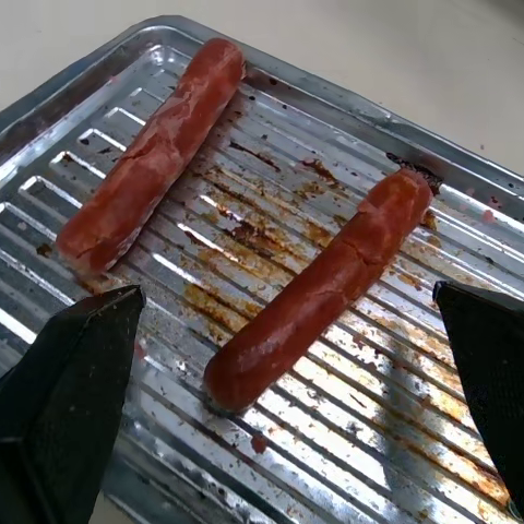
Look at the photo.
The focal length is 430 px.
Jaw opening for the sausage? Measure in cm. Digits only.
1.5

Of the tray and the sausage, which has the smaller depth?
sausage

What's the as-the-crow-flies distance from the tray to the sausage? Measure in cm. Digits only.
11.7

